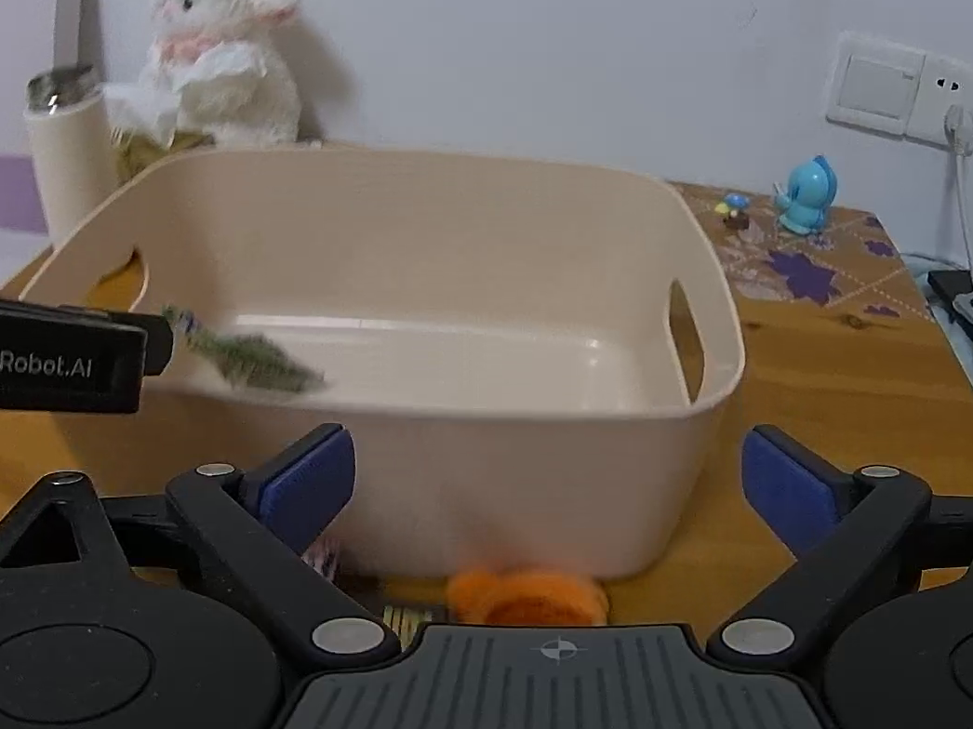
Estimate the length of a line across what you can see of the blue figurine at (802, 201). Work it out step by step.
Actual size ~ 7.4 cm
Edges: (792, 232), (820, 155)
Size in pixels = sqrt((820 - 792)**2 + (232 - 155)**2) = 82 px
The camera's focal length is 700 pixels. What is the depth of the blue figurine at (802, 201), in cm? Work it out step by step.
Depth = focal length * actual size / size in pixels = 700 * 7.4 / 82 = 63.2 cm
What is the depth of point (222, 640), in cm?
5.3
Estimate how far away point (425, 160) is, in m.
0.383
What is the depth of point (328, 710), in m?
0.046
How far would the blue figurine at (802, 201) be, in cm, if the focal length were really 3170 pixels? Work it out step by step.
Depth = focal length * actual size / size in pixels = 3170 * 7.4 / 82 = 286.1 cm
